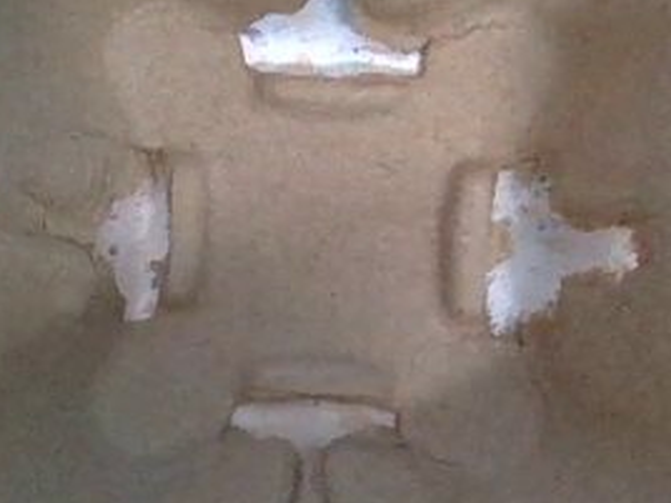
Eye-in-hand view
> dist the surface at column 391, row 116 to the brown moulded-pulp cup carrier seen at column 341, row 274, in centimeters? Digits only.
2.1
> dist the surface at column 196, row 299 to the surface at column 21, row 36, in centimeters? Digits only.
3.7
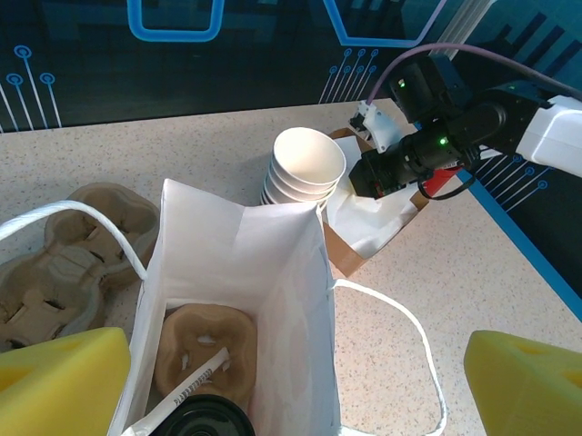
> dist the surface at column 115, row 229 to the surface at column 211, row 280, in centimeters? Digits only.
19.4
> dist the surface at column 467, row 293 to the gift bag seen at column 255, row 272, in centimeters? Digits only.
44.3
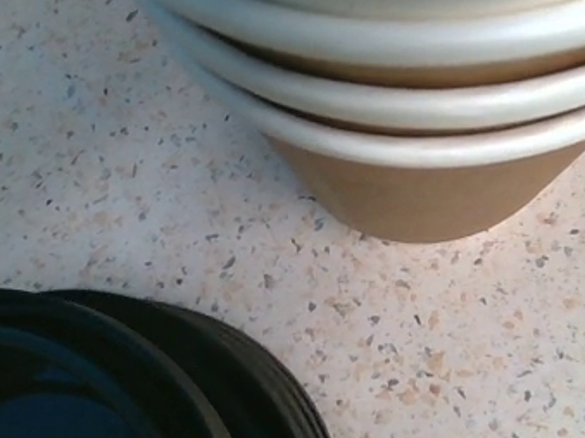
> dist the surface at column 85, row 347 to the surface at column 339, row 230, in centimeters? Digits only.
9.6
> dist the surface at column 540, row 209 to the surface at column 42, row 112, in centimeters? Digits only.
14.2
